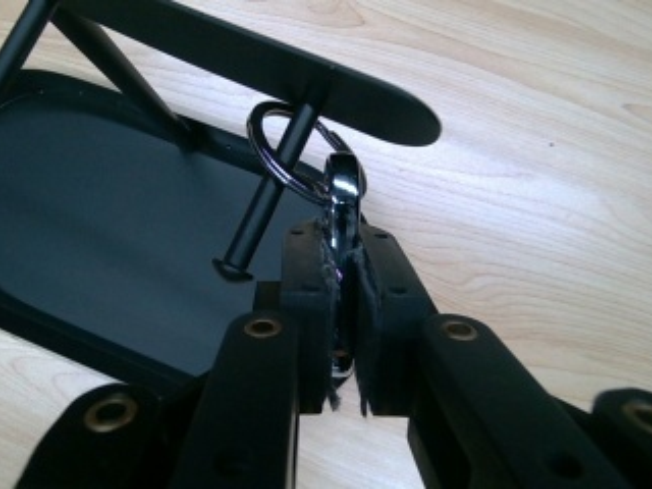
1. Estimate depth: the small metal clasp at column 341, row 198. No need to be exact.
Estimated at 8 cm.
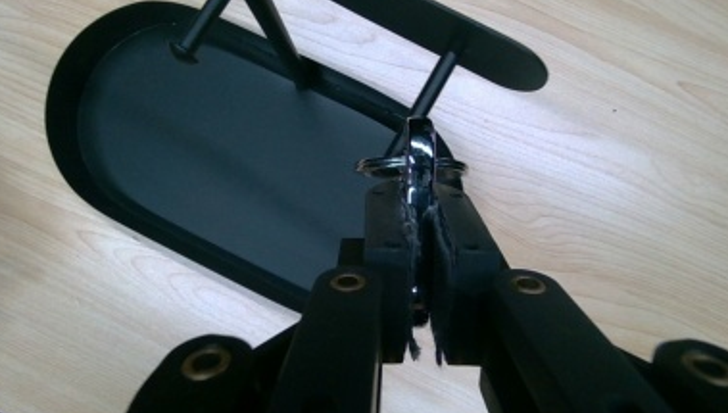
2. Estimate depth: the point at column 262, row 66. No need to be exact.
Estimated at 31 cm.
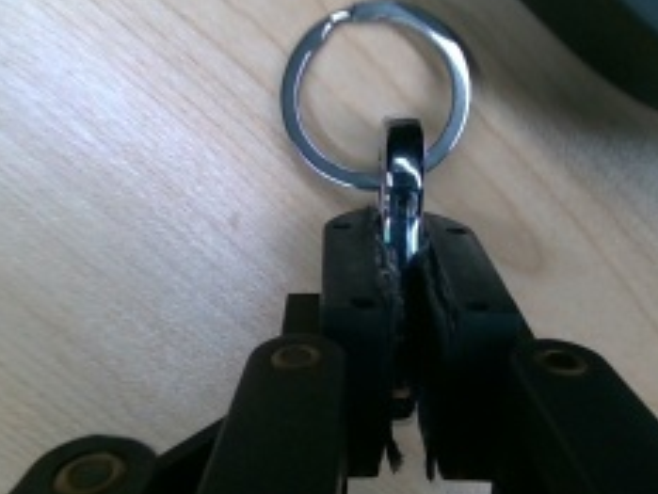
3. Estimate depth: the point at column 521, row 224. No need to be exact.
Estimated at 11 cm.
